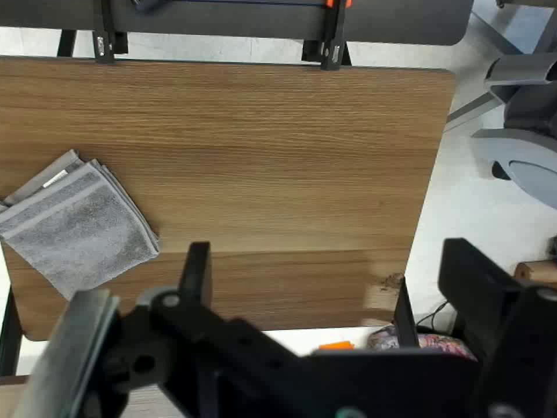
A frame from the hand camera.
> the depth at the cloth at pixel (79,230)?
I'd say 560 mm.
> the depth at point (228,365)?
I'd say 84 mm.
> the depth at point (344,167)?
I'd say 623 mm.
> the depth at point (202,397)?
I'd say 96 mm.
